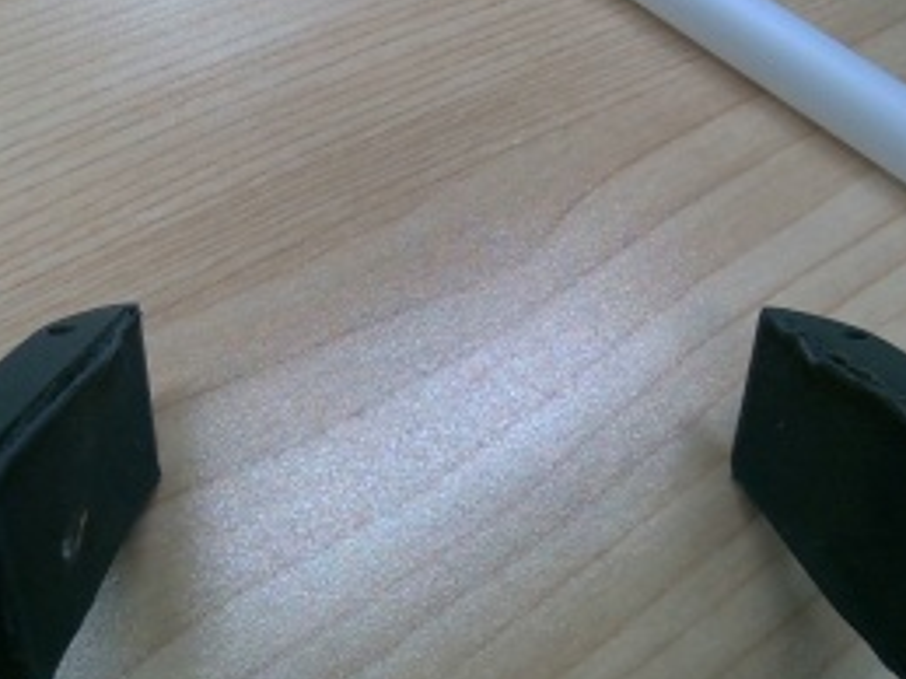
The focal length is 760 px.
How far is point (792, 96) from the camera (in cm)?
12.9
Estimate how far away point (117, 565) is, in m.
0.10
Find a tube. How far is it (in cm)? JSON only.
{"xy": [879, 110], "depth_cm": 12.3}
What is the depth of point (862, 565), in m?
0.07
